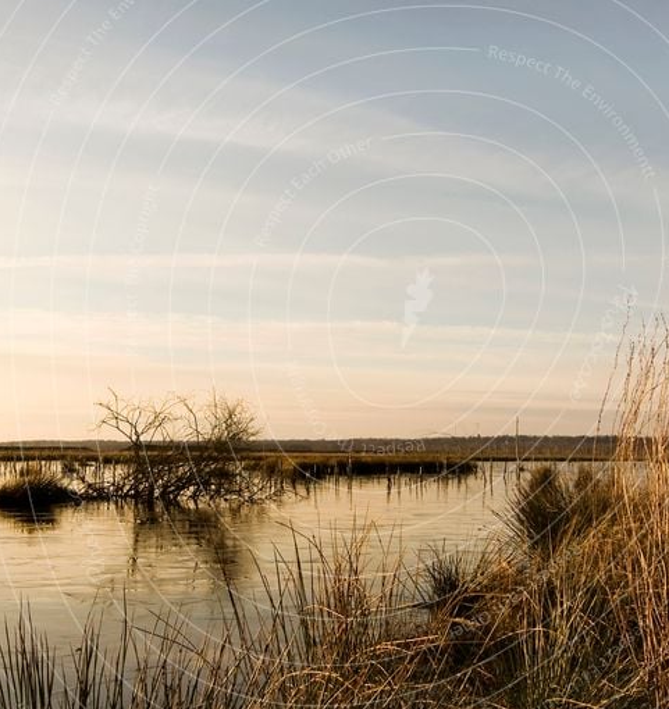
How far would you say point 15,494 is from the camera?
19.5m

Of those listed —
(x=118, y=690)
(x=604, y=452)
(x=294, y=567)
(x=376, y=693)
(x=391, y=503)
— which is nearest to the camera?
(x=118, y=690)

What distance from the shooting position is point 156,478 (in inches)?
750

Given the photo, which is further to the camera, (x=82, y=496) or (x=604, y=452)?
(x=82, y=496)

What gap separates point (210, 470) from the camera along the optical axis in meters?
18.9

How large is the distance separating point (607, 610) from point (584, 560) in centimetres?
88

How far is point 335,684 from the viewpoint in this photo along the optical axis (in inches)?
161

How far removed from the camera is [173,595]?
10.0m

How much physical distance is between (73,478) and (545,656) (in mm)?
16218

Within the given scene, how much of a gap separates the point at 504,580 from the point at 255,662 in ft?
8.25

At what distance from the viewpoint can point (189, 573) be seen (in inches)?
448

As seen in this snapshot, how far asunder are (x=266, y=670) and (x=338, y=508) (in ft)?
41.2

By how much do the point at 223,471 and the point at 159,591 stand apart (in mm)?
8720

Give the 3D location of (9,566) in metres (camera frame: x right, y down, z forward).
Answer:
(-3.68, 2.41, 12.22)

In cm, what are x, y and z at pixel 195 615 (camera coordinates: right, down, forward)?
(-116, 220, 893)

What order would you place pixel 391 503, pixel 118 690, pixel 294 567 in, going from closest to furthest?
pixel 118 690 → pixel 294 567 → pixel 391 503

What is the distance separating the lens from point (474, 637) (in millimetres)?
6132

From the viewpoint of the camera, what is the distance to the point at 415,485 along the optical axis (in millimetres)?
23377

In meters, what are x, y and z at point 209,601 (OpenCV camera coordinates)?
(-1.13, 2.26, 9.67)

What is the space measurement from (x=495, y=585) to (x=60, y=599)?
5457 mm

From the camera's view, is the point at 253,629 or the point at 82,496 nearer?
the point at 253,629

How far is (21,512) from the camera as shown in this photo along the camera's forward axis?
1877cm

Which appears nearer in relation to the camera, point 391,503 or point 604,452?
point 604,452
